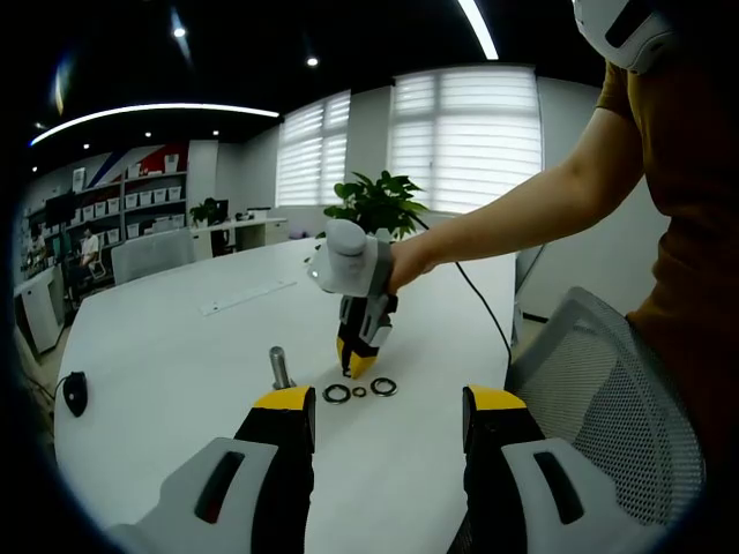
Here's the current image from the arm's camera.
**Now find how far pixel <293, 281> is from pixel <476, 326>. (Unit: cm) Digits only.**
50.8

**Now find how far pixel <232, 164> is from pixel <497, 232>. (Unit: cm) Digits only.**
535.0

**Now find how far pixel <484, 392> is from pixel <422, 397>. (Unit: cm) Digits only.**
21.0

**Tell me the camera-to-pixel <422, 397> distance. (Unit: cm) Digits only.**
28.4

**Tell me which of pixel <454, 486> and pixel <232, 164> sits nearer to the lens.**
pixel <454, 486>

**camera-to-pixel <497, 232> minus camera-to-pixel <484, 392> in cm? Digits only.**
14.8

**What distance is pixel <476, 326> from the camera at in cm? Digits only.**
47.5

